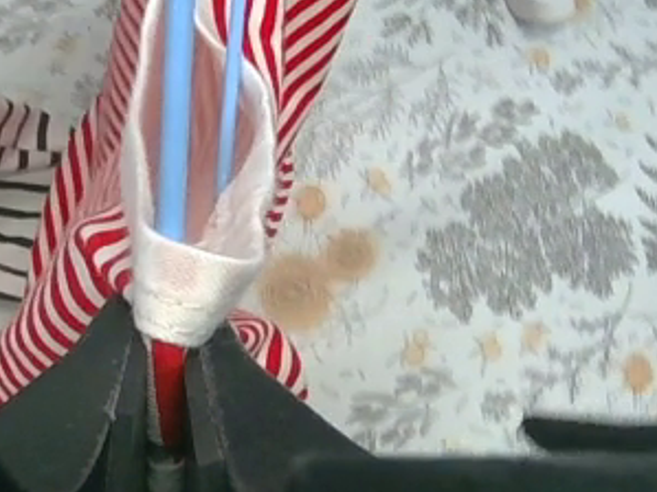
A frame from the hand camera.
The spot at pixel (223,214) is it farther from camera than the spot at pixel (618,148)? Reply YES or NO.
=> NO
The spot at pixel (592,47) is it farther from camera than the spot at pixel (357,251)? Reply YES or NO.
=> YES
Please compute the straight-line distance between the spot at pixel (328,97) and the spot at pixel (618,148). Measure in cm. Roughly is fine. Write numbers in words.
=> Nineteen centimetres
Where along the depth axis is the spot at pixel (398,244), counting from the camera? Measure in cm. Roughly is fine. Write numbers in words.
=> Fifty-three centimetres
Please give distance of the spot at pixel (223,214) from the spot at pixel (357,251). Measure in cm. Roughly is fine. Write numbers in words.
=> Forty centimetres
